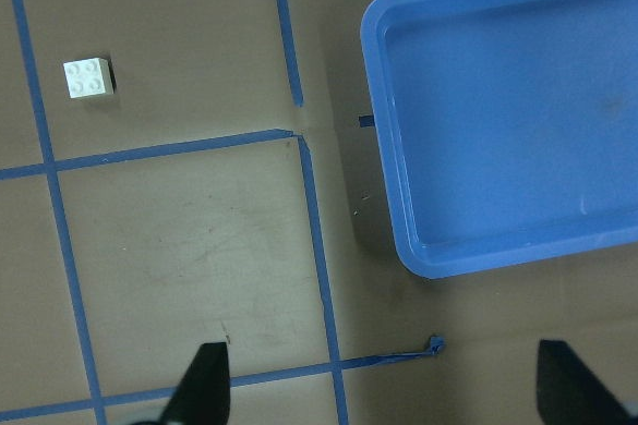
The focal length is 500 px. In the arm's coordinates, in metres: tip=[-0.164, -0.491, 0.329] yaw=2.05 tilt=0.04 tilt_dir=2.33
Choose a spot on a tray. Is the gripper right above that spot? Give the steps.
Tray: pixel (534, 110)
Where the gripper would land: (345, 191)
Error right in the image ≈ 0.186 m
Error up in the image ≈ 0.077 m
Image right, in the arm's axes = (cos(yaw), sin(yaw)) = (cos(2.05), sin(2.05)) = (-0.461, 0.887)
Image up, in the arm's axes = (-sin(yaw), cos(yaw)) = (-0.887, -0.461)
Move = error right × image right + error up × image up = 0.186 × (-0.461, 0.887) + 0.077 × (-0.887, -0.461) = (-0.154, 0.129) m
Target = tip + move = (-0.164, -0.491) + (-0.154, 0.129) = (-0.318, -0.362) m
Length of the move = √((-0.154)² + 0.129²) = 0.201 m
Lined up (within 0.02 m)? 0.201 ≥ 0.02, so no
